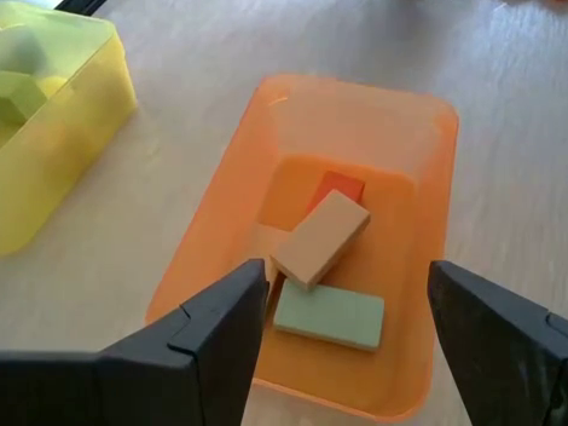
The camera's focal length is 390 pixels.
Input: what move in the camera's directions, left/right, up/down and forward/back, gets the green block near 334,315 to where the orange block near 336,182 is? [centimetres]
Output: 0.6 cm right, 7.9 cm up, 5.1 cm forward
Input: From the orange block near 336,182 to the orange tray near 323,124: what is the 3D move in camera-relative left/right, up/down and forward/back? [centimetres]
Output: 0.9 cm left, 4.1 cm up, 0.1 cm forward
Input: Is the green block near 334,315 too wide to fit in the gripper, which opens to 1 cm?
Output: yep
